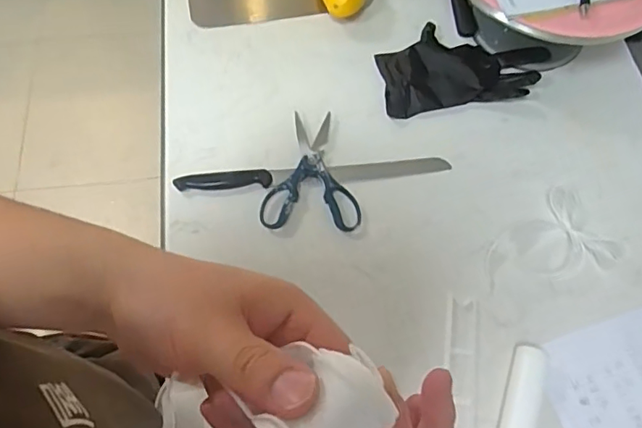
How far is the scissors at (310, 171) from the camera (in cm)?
69.7
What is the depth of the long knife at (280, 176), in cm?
69.5
